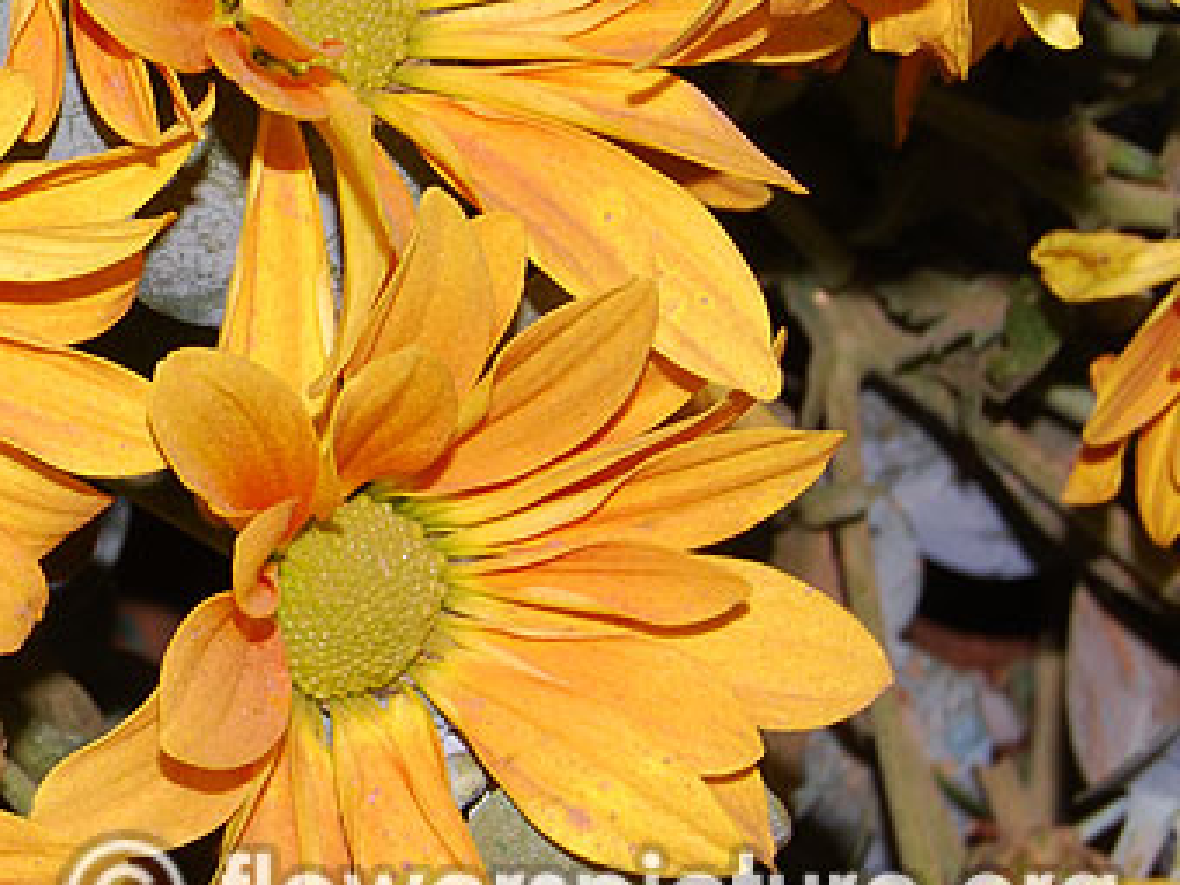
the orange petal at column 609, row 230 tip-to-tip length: 33 mm.
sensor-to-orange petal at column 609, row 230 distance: 297 mm.
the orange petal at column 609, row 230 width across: 10 mm.
